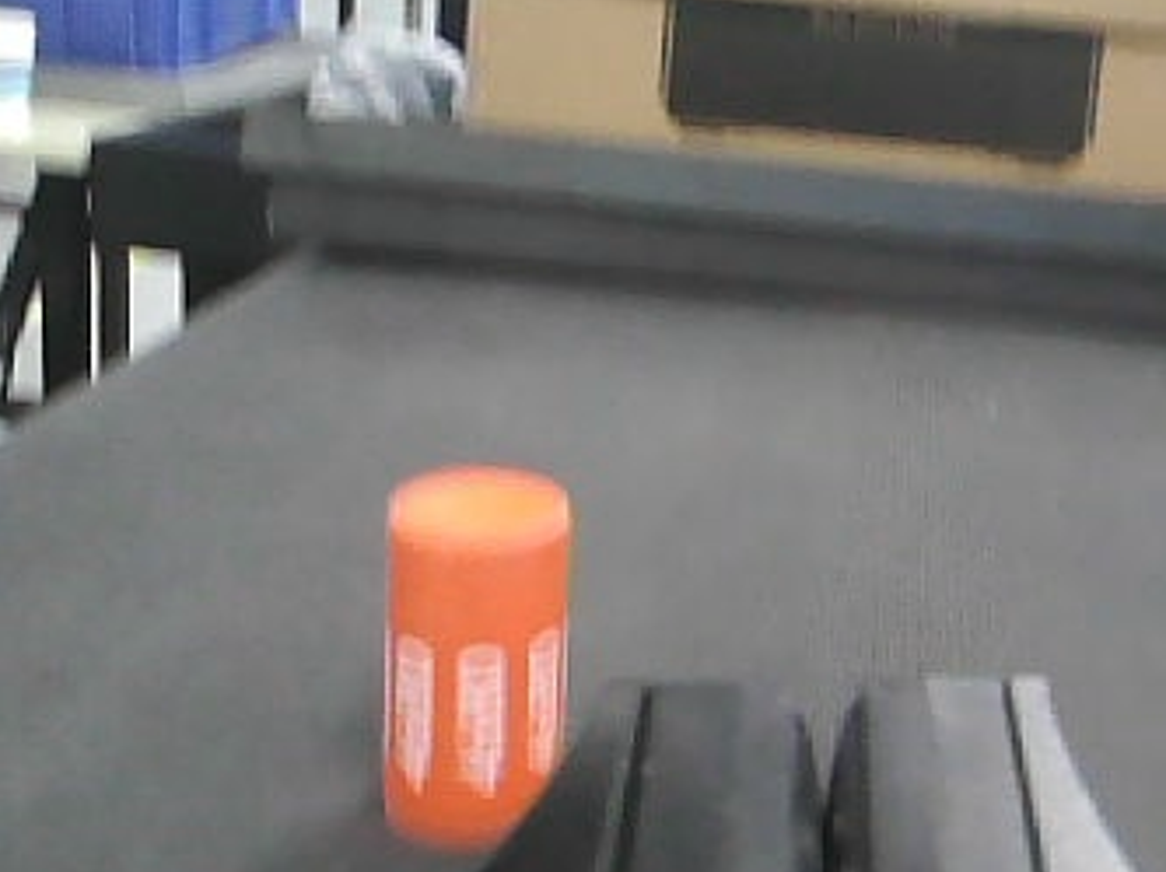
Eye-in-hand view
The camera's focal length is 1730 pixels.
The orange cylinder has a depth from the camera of 408 millimetres.
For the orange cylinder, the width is 42 millimetres.
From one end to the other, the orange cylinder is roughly 93 millimetres.
